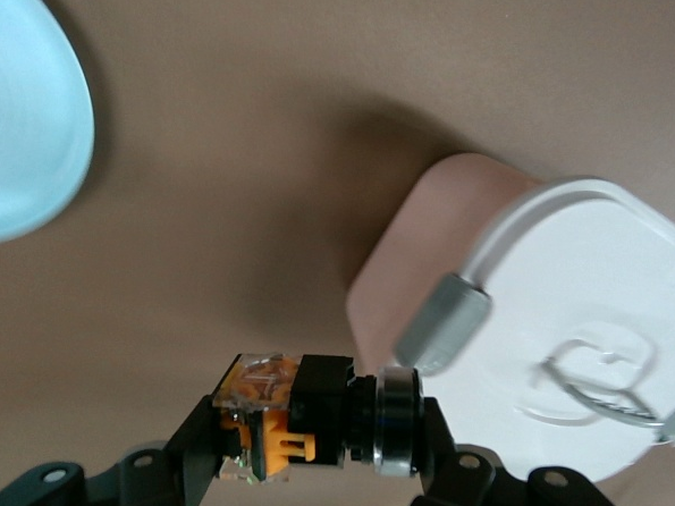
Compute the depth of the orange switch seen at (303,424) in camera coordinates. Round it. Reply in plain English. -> The orange switch seen at (303,424) lies at roughly 13 cm from the camera.
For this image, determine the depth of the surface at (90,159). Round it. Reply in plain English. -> From the lens, the surface at (90,159) is about 30 cm away.
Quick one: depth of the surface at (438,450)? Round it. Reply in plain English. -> The photo places the surface at (438,450) at a depth of 12 cm.
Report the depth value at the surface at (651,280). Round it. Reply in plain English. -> The distance between the lens and the surface at (651,280) is 29 cm.
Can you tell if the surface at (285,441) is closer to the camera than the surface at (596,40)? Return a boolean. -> True
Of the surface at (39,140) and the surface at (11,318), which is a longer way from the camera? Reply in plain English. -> Given the surface at (39,140) and the surface at (11,318), the farther one from the lens is the surface at (11,318).
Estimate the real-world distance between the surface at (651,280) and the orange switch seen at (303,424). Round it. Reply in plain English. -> Straight-line distance, the surface at (651,280) to the orange switch seen at (303,424): 28 cm.
